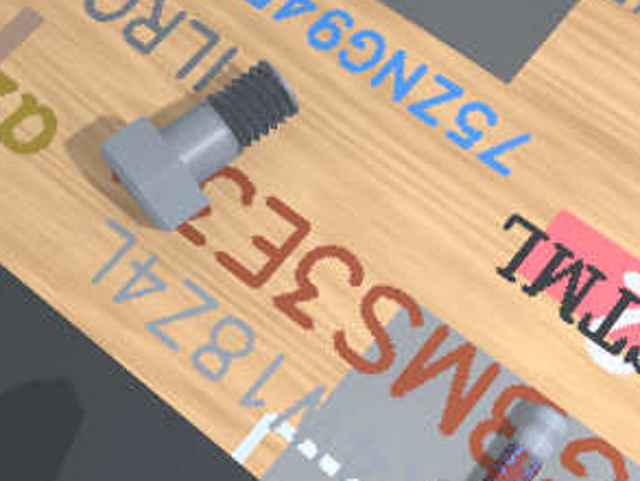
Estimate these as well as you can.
The bolt at (197, 145) lies at roughly 27.7 cm from the camera.
Between the spot at (193, 468) and the spot at (322, 64), the object deeper in the scene is the spot at (322, 64).
The scene depth at the spot at (510, 123) is 29.5 cm.
The spot at (195, 62) and the bolt at (197, 145) sit about 5.0 cm from each other.
The depth of the spot at (499, 278) is 27.6 cm.
In camera coordinates, the spot at (195, 62) has a depth of 31.6 cm.
